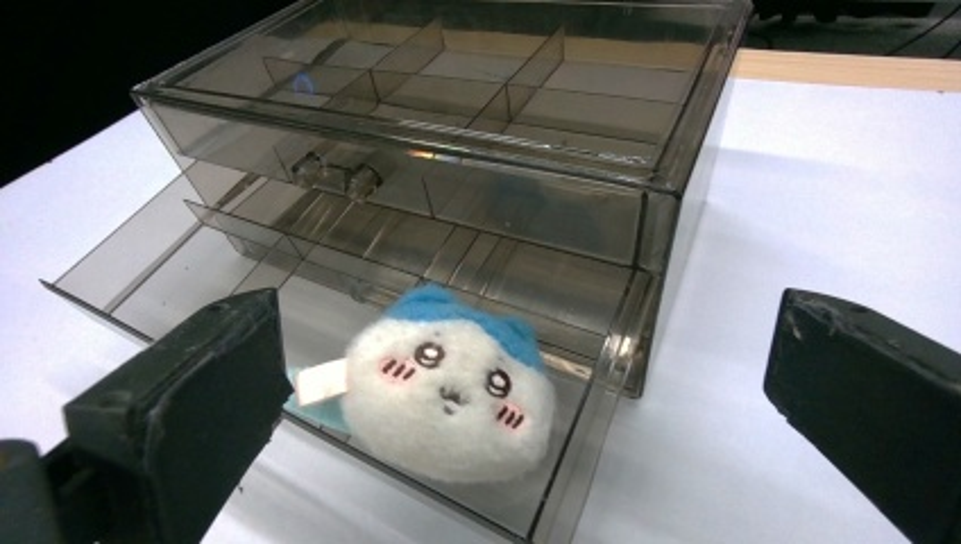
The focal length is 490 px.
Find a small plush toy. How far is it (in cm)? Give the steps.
Pixel: (445, 402)
Edges: (350, 348), (550, 430)
Apparent size = √((550 − 350)² + (430 − 348)²) = 216 px
Real size ≈ 6.1 cm
Distance from the camera = focal length × real size / apparent size = 490 × 6.1 / 216 = 13.8 cm
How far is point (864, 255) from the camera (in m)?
0.227
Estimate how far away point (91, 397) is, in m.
0.054
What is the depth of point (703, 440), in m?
0.181
